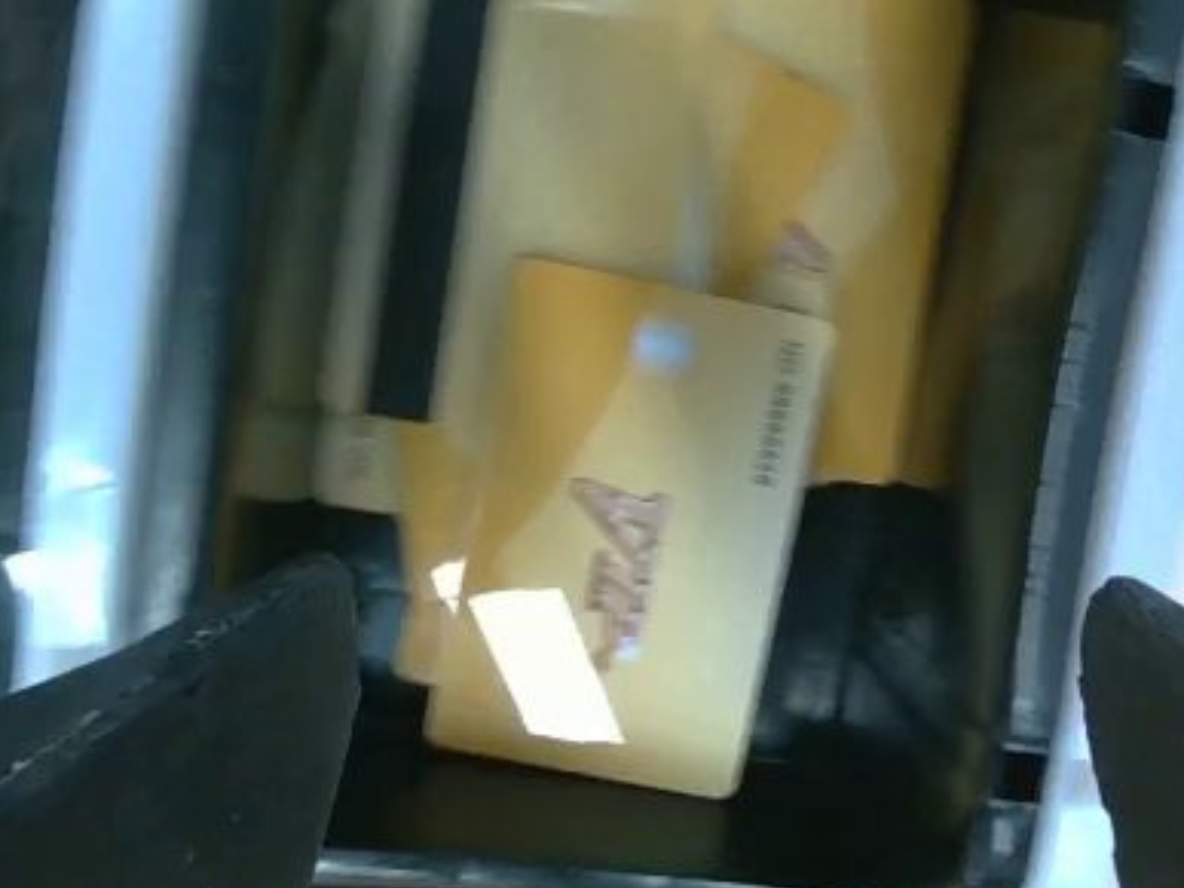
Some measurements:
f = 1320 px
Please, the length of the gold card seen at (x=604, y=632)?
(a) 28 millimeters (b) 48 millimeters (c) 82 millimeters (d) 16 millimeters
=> c
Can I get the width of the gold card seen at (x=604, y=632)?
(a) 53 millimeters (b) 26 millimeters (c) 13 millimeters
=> a
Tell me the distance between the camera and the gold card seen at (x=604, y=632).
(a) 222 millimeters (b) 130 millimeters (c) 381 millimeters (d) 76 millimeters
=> a
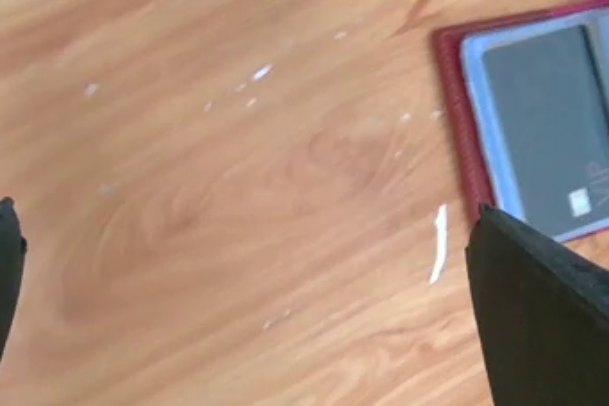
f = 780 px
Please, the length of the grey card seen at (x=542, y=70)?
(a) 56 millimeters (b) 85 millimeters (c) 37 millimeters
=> b
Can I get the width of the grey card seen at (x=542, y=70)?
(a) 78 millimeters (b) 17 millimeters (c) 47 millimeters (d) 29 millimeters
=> c
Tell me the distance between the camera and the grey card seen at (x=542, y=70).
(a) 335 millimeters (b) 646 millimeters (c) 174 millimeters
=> a
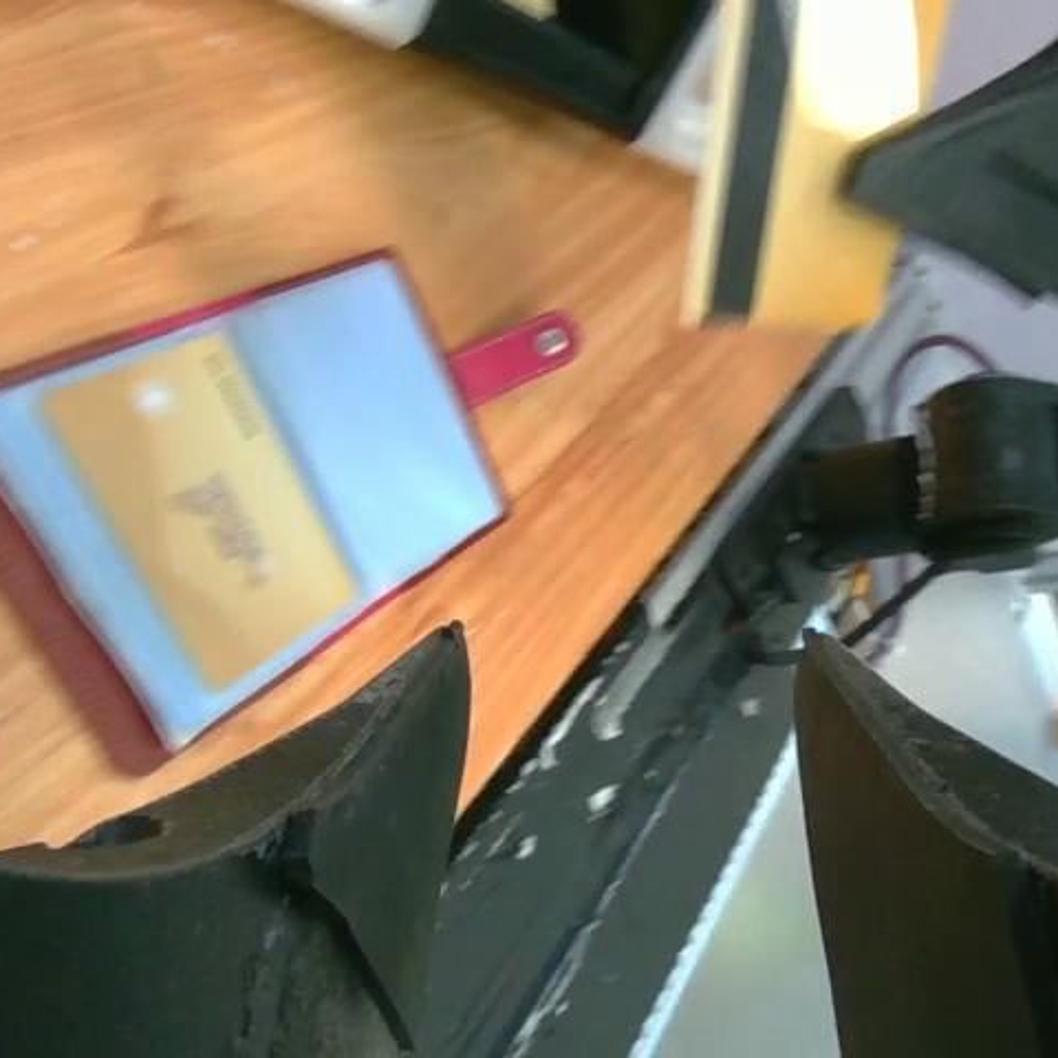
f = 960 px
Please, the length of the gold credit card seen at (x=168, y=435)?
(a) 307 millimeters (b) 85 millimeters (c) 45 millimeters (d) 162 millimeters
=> b
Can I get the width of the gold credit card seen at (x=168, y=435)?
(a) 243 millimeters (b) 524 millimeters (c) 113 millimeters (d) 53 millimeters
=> d
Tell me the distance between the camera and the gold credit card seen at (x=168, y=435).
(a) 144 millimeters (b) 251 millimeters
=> b
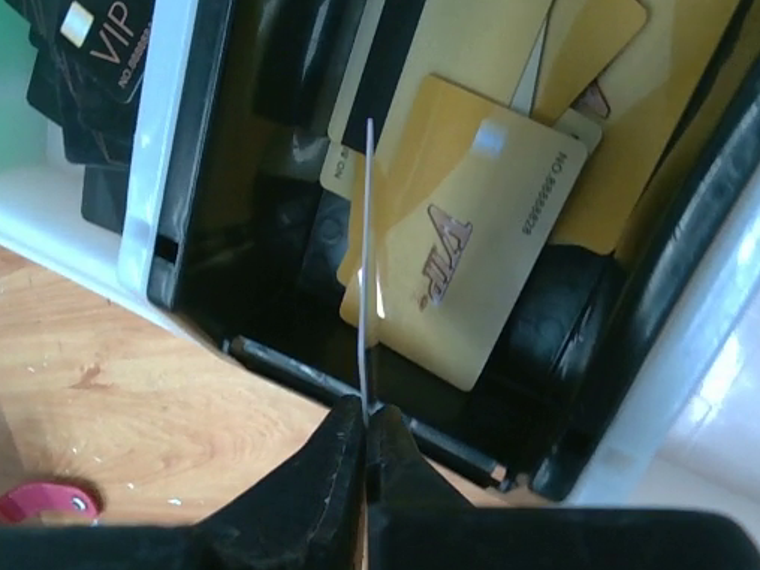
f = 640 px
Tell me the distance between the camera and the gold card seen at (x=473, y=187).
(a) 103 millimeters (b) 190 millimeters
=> b
